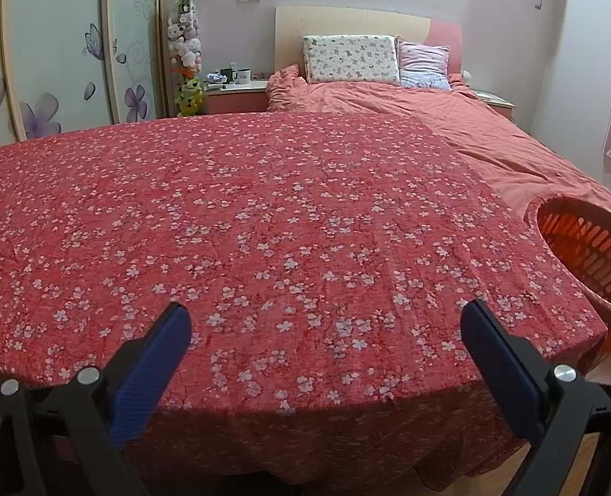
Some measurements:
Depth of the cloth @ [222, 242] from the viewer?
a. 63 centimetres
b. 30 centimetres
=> b.
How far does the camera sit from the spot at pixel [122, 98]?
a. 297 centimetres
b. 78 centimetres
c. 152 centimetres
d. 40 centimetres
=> c.
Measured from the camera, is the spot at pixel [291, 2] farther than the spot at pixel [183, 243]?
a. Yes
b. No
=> a.
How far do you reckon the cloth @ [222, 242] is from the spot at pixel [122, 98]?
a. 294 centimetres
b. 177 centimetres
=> b.
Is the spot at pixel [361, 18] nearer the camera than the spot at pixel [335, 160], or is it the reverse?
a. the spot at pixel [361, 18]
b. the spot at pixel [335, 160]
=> b.
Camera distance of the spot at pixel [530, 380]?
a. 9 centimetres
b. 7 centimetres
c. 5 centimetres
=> b.
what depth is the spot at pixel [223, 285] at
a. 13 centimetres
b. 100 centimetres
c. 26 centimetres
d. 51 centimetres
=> c.
